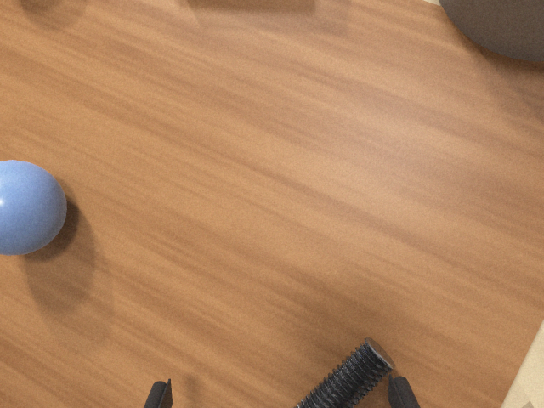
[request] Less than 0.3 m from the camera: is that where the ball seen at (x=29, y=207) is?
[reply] Yep
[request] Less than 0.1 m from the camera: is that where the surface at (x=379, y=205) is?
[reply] Nope
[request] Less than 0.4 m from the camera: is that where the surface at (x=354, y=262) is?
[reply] Yep
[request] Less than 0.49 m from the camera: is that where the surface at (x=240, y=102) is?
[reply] Yep
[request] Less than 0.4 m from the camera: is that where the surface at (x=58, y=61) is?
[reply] Yep
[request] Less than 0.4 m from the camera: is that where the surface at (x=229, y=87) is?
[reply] Yep
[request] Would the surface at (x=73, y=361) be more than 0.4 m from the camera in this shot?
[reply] Nope
